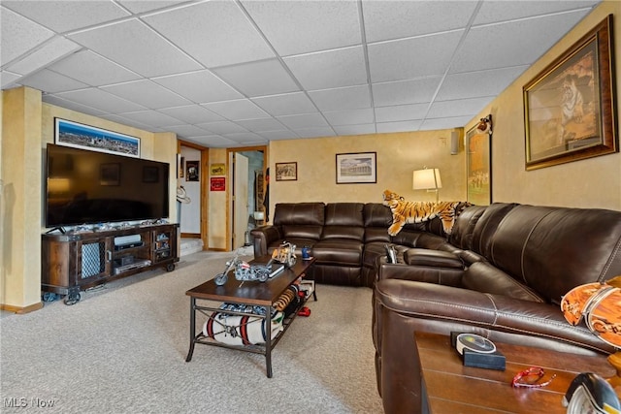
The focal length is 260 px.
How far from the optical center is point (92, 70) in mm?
2260

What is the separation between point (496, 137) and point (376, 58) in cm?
174

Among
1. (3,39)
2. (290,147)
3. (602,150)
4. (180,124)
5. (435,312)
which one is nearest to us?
(435,312)

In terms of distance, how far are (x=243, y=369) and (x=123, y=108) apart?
3.26 meters

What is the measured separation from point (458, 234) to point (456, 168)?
6.25 feet

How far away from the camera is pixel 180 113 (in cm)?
339

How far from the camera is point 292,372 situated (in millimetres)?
1643

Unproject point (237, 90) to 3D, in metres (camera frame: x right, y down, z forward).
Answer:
(-0.74, -1.18, 2.67)

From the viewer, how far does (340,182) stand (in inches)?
181

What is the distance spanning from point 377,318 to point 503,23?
6.47ft

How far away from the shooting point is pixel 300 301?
7.79 feet

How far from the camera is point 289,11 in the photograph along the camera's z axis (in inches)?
61.0

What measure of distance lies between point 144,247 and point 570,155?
14.8 feet

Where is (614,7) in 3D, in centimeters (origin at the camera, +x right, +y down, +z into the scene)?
(164, -108, 142)

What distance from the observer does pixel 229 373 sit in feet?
5.35

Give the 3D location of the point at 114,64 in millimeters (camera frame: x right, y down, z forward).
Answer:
(-1602, -1169, 2162)

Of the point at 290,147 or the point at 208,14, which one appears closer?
the point at 208,14

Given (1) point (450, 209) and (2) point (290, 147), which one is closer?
(1) point (450, 209)

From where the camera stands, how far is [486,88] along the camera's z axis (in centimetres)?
264

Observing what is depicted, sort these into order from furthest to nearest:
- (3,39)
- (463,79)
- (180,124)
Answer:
(180,124) → (463,79) → (3,39)

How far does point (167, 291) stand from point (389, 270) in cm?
262

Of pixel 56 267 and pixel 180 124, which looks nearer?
pixel 56 267

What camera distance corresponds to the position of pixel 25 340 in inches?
78.9
